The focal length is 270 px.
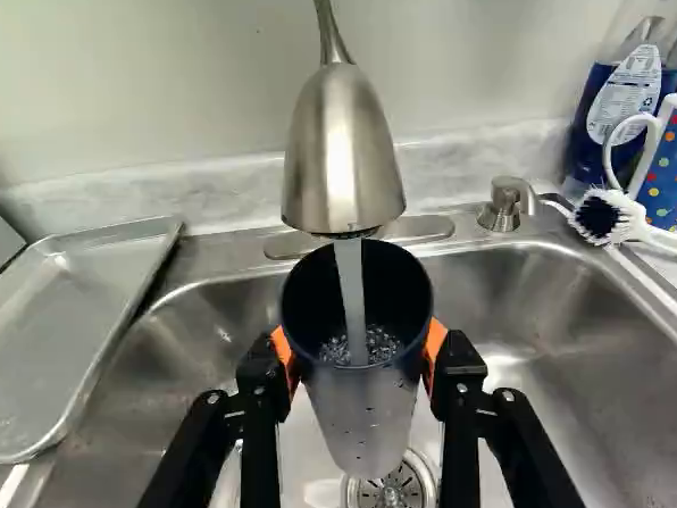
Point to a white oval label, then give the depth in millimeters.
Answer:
(627, 92), 291 millimeters

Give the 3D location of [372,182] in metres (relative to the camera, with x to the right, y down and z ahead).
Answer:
(0.012, -0.026, 0.100)

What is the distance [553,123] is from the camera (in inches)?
14.83

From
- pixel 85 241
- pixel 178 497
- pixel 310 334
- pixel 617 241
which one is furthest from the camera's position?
pixel 85 241

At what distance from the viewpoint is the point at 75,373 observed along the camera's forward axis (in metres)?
0.264

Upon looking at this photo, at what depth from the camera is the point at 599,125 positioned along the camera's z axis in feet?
1.061

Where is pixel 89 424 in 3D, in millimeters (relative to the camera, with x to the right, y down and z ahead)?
(-215, 147, 234)

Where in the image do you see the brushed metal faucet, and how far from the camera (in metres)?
(341,158), 0.100 metres

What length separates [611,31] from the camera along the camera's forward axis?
316 millimetres

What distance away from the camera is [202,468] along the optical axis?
10.0 centimetres

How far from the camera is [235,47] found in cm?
33.6

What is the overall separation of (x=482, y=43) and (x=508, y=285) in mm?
310

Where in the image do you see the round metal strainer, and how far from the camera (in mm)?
(392, 504), 316 mm

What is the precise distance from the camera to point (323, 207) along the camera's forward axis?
9.9 centimetres

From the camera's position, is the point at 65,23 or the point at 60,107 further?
the point at 60,107

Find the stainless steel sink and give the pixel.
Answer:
(553,340)

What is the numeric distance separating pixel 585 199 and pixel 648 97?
0.128 metres

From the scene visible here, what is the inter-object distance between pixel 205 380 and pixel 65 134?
0.384 m

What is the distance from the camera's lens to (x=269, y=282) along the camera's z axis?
1.181 ft

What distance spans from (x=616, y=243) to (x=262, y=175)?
0.464 metres

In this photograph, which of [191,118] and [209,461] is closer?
[209,461]

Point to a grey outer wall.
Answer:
[365, 414]
